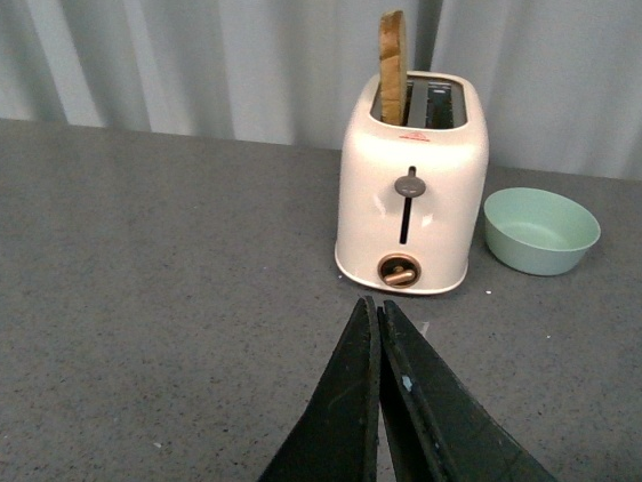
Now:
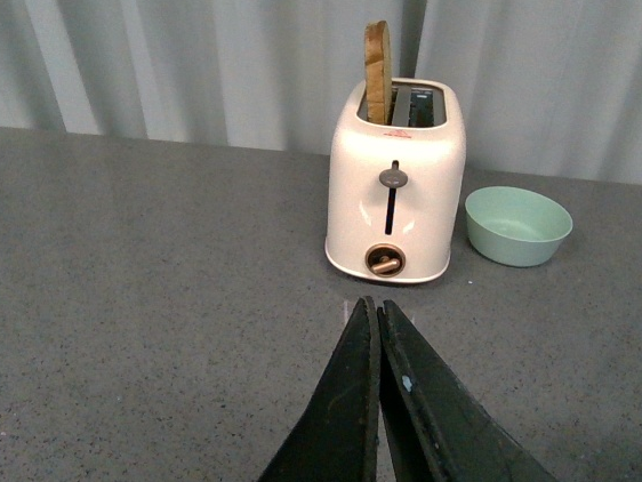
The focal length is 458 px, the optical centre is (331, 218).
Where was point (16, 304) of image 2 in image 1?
[11, 312]
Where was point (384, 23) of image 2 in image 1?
[400, 13]
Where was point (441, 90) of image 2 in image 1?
[460, 86]
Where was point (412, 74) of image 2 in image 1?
[429, 67]
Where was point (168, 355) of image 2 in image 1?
[168, 372]
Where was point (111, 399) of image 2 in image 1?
[107, 421]
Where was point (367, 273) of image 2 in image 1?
[379, 283]
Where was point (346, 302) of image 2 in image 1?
hidden
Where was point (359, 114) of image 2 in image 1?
[372, 113]
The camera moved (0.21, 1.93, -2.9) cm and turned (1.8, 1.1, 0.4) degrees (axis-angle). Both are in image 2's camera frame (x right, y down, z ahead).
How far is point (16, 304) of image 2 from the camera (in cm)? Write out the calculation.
Same point in image 1: (11, 312)
Lens distortion: small
Without the rotation = (11, 312) rotated by (-1.8, -1.1, -0.4) degrees = (-4, 331)
Shift in y = 331 - 304 = 27 px
Pixels from centre = 331 - 218 = 113 px
Depth = (focal length * move down - pixels from centre * move ahead) / shift = (458 * 1.93 - 113 * (-2.9)) / 27 = (883.94 - (-327.7)) / 27 = 1211.64 / 27 = 44.9 cm
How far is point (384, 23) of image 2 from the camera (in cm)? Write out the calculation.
Same point in image 1: (400, 13)
Lens distortion: small
Without the rotation = (400, 13) rotated by (-1.8, -1.1, -0.4) degrees = (389, 30)
Shift in y = 30 - 23 = 7 px, too small to triangulate
Depth by eye ≈ 45.6 cm
